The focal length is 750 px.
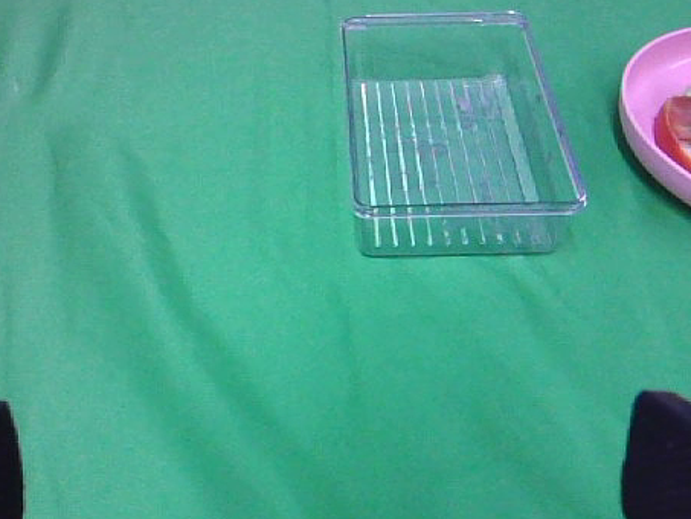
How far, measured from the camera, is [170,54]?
587 millimetres

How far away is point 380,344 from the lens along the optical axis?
42.4cm

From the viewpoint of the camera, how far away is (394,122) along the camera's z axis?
0.543 meters

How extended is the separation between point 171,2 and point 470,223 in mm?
350

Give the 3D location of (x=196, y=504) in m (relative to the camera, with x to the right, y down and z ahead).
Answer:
(-0.072, 0.118, 0.364)

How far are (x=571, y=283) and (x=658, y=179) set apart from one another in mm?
101

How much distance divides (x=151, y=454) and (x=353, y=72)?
321 mm

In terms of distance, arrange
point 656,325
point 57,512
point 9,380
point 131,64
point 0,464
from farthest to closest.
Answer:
point 131,64
point 656,325
point 9,380
point 57,512
point 0,464

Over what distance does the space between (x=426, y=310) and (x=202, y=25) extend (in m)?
0.325

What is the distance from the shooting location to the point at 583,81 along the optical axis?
576 millimetres

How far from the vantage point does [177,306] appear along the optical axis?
43.6 centimetres

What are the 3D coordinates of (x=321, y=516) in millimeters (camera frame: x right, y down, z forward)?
(-12, 123, 363)

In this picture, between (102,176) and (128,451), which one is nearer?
(128,451)

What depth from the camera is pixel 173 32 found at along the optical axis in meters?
0.606

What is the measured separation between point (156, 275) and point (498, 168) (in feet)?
0.781

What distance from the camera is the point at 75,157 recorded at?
51.2 centimetres

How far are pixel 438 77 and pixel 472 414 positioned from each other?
0.283m

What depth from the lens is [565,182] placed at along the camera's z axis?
0.456 meters

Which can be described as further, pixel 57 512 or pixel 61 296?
pixel 61 296

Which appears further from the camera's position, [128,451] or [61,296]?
[61,296]

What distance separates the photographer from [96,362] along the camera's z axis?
1.349 ft

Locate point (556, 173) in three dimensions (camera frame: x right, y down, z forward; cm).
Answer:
(13.0, -5.3, 47.1)

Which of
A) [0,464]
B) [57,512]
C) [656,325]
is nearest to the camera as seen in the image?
[0,464]
